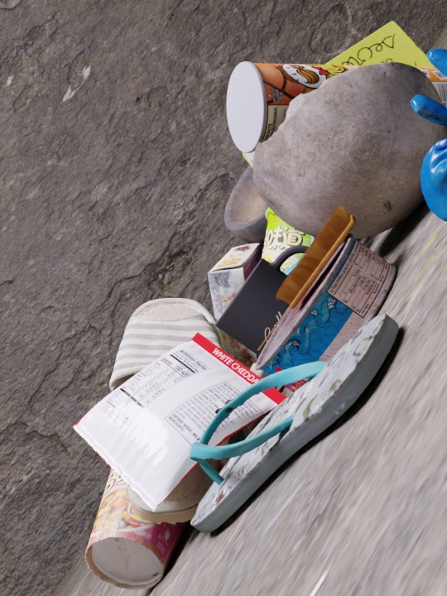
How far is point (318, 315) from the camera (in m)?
0.575
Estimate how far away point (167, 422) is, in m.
0.632
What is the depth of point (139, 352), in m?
0.697
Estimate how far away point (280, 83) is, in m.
0.805
